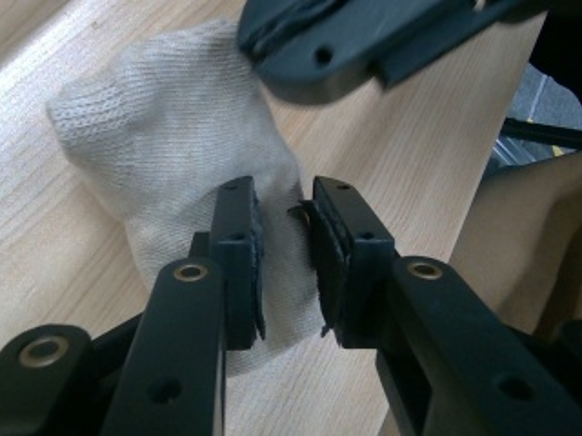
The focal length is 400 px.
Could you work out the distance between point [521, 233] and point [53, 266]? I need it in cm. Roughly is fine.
20 centimetres.
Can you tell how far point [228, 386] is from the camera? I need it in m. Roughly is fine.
0.12 metres.
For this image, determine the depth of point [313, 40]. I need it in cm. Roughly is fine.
6 centimetres.
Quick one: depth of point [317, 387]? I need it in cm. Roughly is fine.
14 centimetres.
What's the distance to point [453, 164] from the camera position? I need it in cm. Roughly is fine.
18 centimetres.
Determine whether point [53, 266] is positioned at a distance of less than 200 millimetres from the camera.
Yes.
